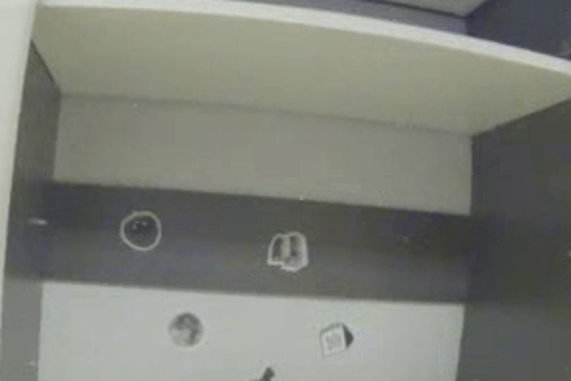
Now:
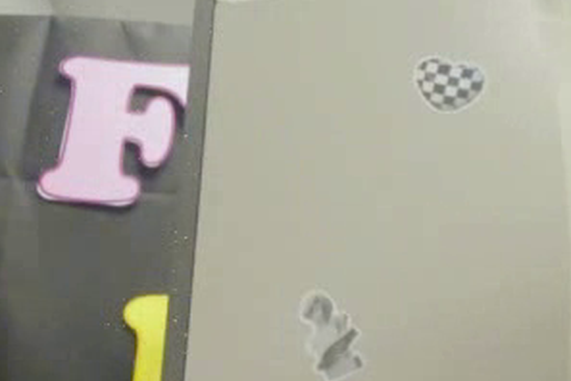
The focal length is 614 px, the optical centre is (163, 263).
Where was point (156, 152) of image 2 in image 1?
hidden
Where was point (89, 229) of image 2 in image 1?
out of view
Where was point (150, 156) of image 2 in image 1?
hidden
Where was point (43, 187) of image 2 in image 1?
out of view
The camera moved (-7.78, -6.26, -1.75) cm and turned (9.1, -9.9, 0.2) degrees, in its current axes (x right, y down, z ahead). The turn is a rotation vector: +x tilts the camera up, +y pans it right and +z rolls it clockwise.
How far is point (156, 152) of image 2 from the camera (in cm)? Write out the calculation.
Match in image 1: hidden, so can't triangulate
Estimated depth: about 113.2 cm
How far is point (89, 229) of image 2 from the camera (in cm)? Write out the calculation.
Match in image 1: out of view, so can't triangulate
Estimated depth: about 107.8 cm
